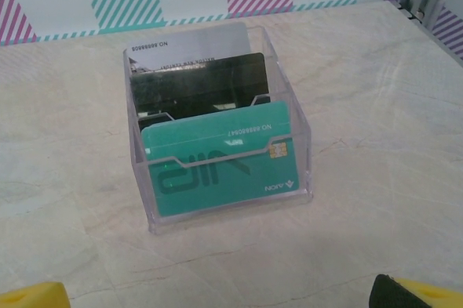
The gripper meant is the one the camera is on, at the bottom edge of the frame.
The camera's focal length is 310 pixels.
Measured from the fingertips, the teal card located at (195, 139) is 11.0 centimeters away.
Aligning the TCP with the box located at (256, 161) requires a shift to the right.
Measured along the approach axis, the fingertips are short of the box located at (256, 161) by 10.7 centimeters.
